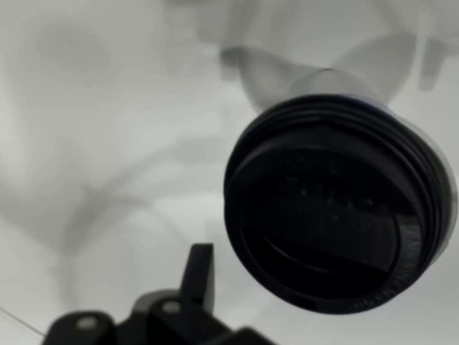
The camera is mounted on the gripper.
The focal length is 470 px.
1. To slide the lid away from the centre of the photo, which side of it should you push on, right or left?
left
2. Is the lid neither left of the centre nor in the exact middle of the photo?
yes
